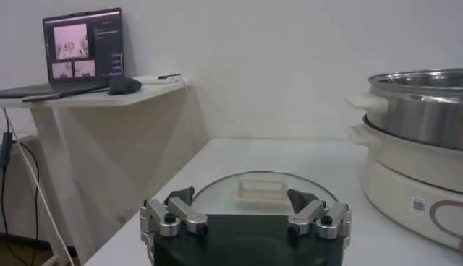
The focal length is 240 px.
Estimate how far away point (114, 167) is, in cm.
104.2
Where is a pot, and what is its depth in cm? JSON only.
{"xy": [412, 103], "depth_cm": 31.4}
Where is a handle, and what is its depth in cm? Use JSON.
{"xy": [367, 102], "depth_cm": 36.9}
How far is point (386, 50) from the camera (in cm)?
63.5
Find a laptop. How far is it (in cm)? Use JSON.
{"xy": [84, 53], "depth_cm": 85.4}
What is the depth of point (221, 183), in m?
0.542
